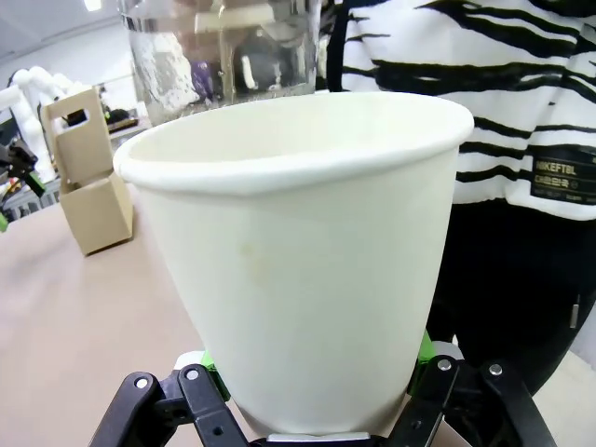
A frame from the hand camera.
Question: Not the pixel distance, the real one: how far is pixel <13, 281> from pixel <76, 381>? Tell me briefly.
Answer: About 29.6 cm, straight-line.

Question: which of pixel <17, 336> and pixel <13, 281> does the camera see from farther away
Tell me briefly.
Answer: Pixel <13, 281> is farther.

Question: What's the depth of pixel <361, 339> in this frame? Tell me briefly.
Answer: Around 7.1 cm.

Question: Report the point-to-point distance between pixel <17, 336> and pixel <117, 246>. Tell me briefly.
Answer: Approximately 19.9 cm.

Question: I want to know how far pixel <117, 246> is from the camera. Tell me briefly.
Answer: I'd say 43.2 cm.

